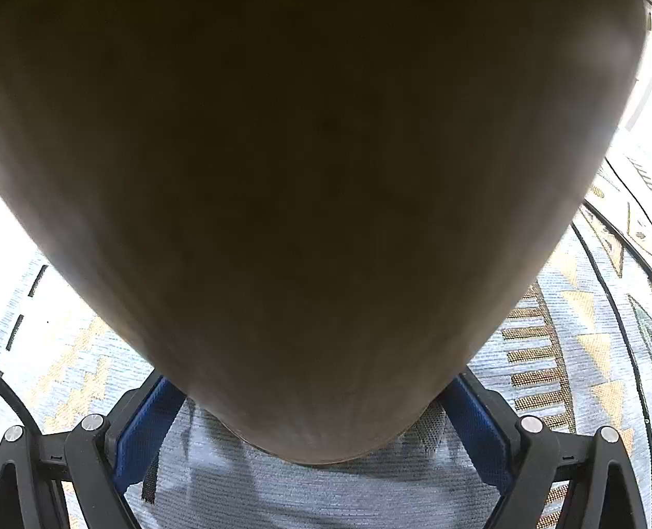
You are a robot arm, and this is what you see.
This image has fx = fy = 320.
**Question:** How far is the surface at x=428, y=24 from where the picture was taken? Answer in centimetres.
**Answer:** 2.7 centimetres

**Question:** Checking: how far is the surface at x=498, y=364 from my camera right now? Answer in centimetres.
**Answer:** 11.6 centimetres

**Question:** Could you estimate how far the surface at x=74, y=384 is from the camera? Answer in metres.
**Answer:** 0.108 metres

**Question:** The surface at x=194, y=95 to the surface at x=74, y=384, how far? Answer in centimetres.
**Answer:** 15.0 centimetres

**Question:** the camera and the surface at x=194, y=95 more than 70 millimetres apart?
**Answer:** No

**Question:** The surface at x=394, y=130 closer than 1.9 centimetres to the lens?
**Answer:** No

